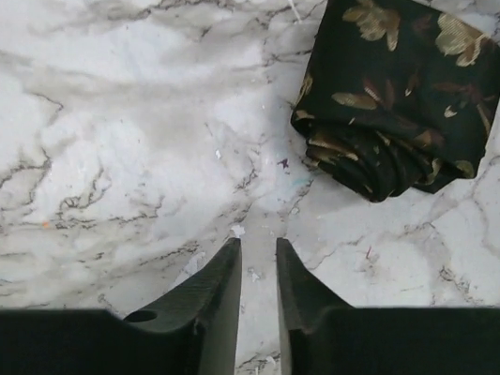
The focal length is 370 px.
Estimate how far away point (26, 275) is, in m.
0.173
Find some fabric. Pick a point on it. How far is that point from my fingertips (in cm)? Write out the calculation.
Where the fingertips would meet: at (259, 247), depth ≈ 14.9 cm
Fabric: at (395, 111), depth ≈ 17.2 cm
Forward = object depth − fingertip depth = 17.2 − 14.9 = 2.3 cm
Right of the fingertips ≈ 6.3 cm
Down from the fingertips ≈ -6.1 cm
Straight-line distance = √(forward² + right² + down²) = √(2.3² + 6.3² + (-6.1)²) = 9.1 cm
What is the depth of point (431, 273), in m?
0.247
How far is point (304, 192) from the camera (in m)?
0.218
